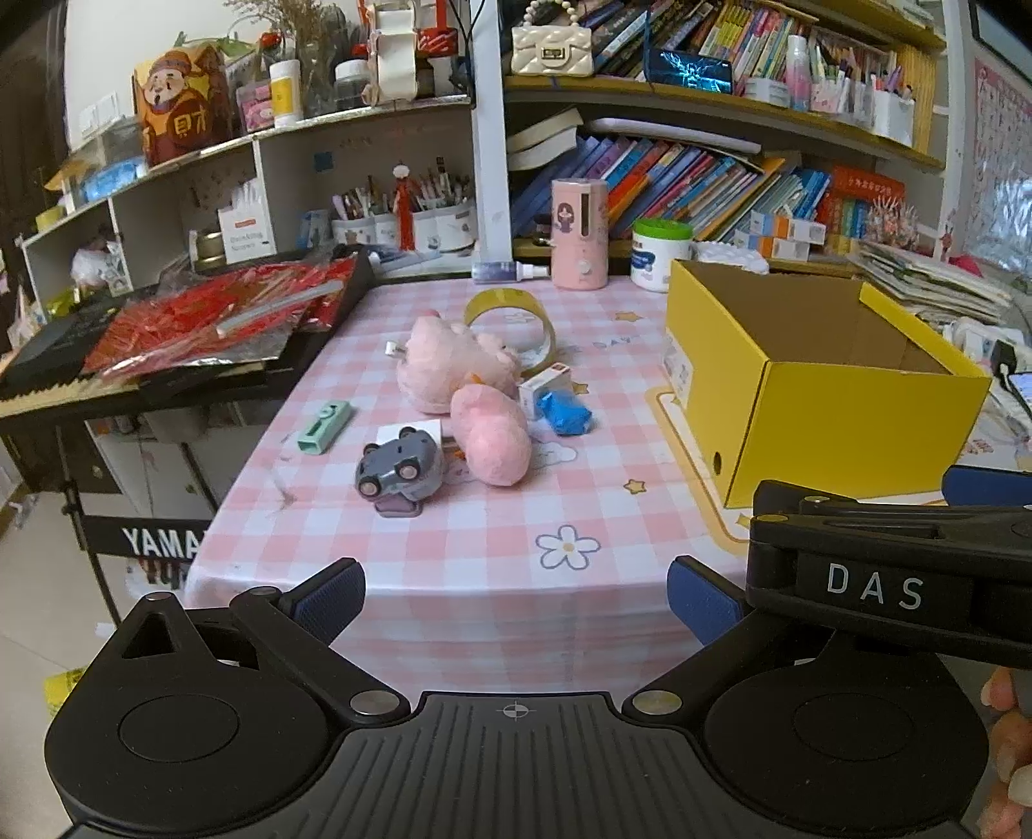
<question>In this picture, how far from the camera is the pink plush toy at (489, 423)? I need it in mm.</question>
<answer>340 millimetres</answer>
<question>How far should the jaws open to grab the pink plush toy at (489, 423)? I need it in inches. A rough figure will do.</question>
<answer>2 inches</answer>
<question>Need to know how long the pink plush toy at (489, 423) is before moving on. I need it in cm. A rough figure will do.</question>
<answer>8 centimetres</answer>
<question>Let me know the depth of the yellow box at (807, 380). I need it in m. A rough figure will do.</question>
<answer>0.27 metres</answer>
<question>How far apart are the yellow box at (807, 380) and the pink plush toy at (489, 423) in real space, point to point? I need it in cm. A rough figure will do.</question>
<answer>22 centimetres</answer>
